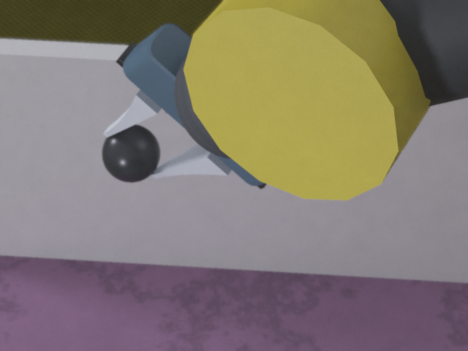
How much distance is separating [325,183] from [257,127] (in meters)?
0.04

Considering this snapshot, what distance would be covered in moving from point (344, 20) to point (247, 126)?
7.8 centimetres

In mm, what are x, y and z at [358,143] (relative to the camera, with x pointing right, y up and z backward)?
(54, 14, -520)

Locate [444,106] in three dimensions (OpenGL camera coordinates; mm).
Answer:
(176, 58, -1000)

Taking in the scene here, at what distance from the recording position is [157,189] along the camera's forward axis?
109.5 cm

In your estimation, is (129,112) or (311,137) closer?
(311,137)

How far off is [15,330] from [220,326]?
19.0 cm

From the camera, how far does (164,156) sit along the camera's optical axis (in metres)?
1.06

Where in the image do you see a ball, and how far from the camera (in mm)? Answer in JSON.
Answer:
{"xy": [131, 154], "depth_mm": 792}

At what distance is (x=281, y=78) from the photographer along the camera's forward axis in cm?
51.8

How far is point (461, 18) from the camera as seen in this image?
0.49 m

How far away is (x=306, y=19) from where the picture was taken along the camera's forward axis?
489 mm

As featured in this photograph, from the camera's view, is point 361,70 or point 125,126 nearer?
point 361,70

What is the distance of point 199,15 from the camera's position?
8.751 feet

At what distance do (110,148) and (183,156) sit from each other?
2.16 inches

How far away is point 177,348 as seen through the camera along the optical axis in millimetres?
1101

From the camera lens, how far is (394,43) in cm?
50.4

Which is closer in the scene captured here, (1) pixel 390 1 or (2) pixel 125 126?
(1) pixel 390 1
